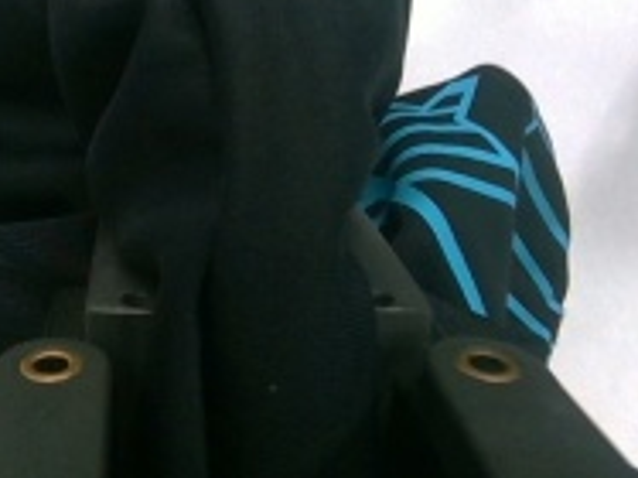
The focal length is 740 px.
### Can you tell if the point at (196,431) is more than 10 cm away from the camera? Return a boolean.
False

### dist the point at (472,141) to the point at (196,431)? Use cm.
6.3 cm.

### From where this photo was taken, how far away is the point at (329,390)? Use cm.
7.3 cm.

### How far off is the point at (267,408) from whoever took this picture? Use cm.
7.2 cm.

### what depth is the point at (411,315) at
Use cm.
8.0 cm.

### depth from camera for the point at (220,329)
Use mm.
73 mm.

